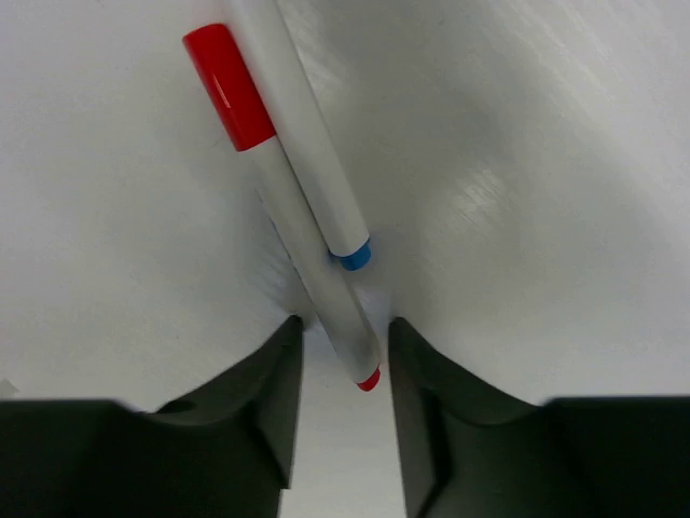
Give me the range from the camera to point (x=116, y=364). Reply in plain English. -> Point (x=116, y=364) is at a depth of 0.162 m.
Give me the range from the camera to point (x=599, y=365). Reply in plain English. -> Point (x=599, y=365) is at a depth of 0.150 m.
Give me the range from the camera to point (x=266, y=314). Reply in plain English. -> Point (x=266, y=314) is at a depth of 0.147 m.
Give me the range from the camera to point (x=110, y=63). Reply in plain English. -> Point (x=110, y=63) is at a depth of 0.111 m.
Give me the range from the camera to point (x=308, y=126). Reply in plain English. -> Point (x=308, y=126) is at a depth of 0.113 m.
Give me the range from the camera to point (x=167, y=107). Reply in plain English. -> Point (x=167, y=107) is at a depth of 0.116 m.
